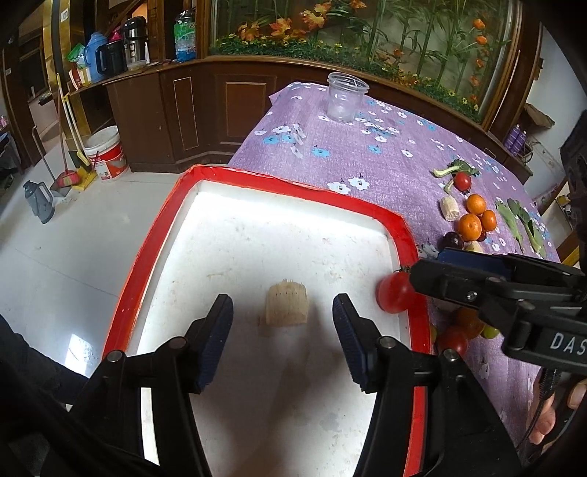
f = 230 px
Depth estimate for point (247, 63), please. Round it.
35 in

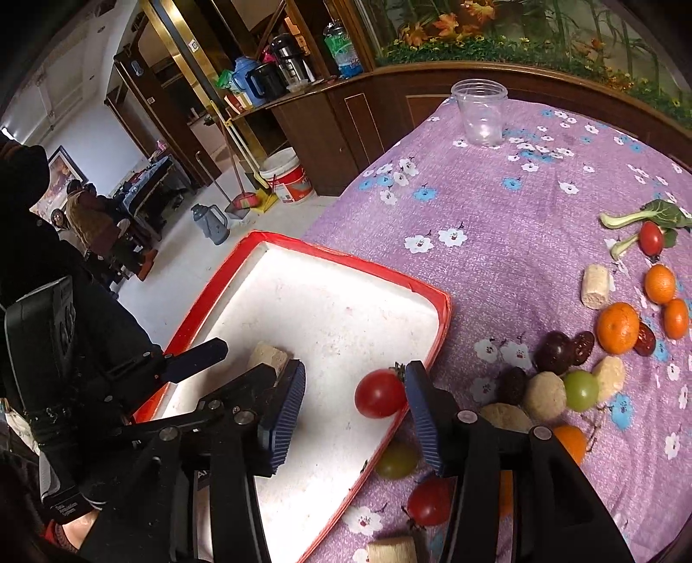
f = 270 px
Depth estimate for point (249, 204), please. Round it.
77 in

